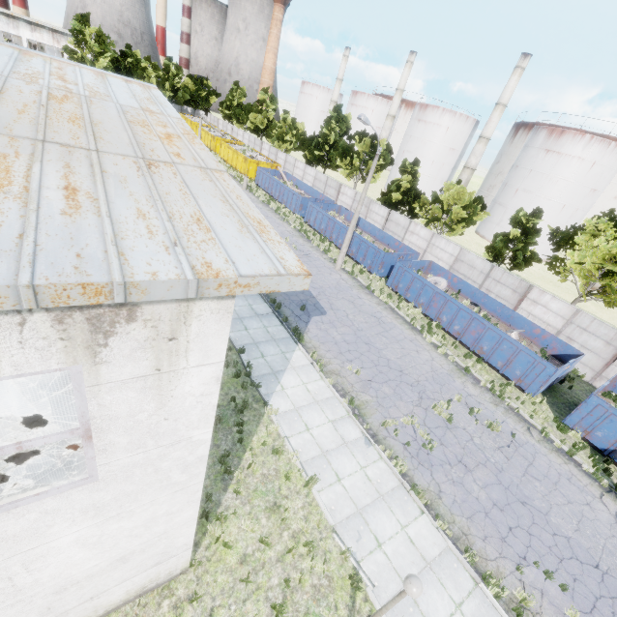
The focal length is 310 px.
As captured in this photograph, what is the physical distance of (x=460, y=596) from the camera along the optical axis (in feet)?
27.2

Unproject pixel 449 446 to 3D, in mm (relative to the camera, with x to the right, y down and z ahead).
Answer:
(5696, 5572, 12525)

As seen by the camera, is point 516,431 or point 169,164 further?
point 516,431

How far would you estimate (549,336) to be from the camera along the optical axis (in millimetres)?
19358

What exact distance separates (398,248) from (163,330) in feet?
90.1

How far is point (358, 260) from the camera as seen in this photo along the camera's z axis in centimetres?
2658

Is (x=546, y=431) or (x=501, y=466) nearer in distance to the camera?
(x=501, y=466)

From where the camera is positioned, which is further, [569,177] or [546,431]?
[569,177]

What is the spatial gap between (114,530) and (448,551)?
918cm

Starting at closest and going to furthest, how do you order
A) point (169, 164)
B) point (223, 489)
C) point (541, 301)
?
point (169, 164), point (223, 489), point (541, 301)

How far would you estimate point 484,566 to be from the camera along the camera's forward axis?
907 centimetres

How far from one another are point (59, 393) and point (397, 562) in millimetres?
10311

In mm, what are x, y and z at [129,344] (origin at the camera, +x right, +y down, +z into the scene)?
(-1741, 351, 3004)

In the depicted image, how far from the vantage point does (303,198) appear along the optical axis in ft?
107

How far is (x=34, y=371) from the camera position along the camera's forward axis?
2743 millimetres

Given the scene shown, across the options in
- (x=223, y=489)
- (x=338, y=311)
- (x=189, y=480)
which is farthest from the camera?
(x=338, y=311)

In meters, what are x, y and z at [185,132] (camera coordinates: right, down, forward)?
(-2.26, -3.22, 5.67)

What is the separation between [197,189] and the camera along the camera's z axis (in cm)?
391

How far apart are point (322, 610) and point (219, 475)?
13.6 ft

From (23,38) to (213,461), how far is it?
5858cm

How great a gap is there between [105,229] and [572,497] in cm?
1725

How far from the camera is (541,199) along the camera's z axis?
151 ft

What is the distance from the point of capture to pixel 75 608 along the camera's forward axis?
550 cm
